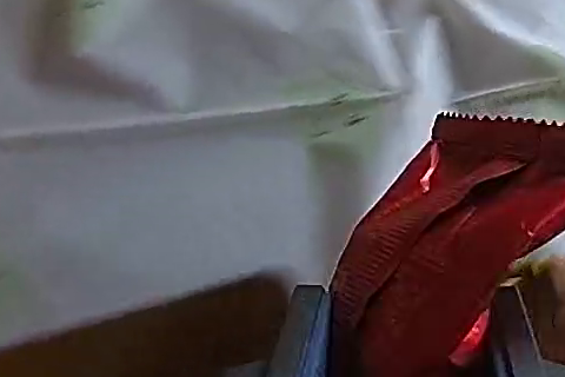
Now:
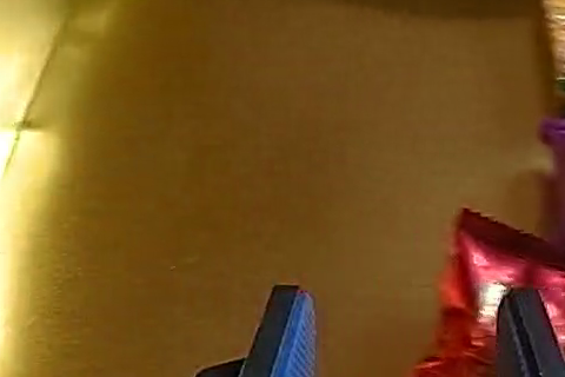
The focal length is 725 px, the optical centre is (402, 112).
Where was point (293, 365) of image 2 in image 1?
on the gripper
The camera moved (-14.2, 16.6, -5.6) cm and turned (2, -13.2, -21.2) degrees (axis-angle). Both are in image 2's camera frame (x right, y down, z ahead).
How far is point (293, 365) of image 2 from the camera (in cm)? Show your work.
In image 1: it moves with the camera, so can't triangulate
Depth ≈ 9.8 cm
